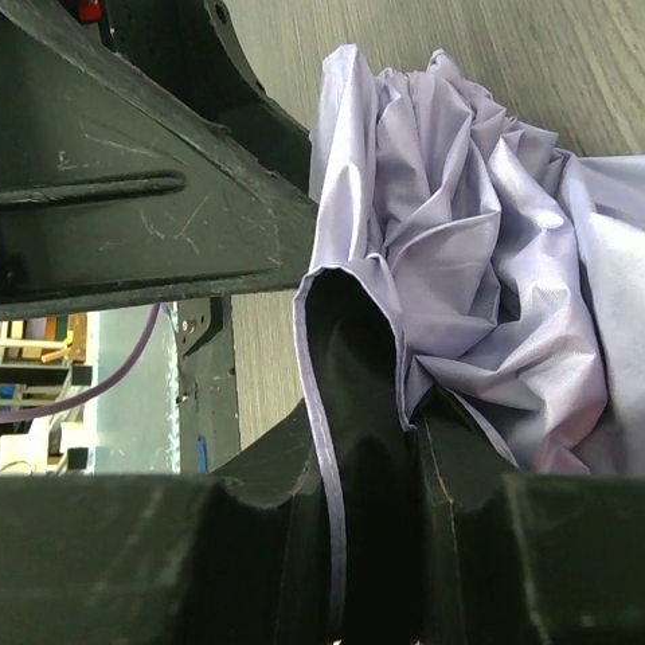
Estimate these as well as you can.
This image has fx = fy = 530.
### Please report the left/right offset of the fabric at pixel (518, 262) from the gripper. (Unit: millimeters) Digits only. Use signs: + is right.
+34

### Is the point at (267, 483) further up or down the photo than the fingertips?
down

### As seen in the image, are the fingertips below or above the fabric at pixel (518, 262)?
below

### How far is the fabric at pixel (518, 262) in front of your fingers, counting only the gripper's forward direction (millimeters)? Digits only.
13

